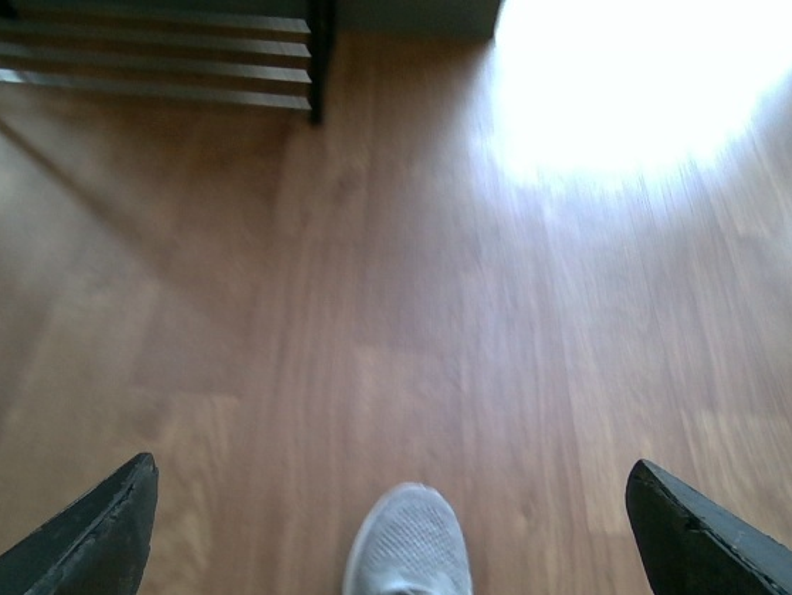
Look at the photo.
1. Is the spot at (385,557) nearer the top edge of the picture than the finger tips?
no
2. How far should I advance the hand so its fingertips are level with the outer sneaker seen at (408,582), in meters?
0.231
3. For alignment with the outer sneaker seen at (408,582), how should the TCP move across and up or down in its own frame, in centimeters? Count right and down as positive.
4.2, 33.2
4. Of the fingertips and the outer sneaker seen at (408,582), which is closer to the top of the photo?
the fingertips
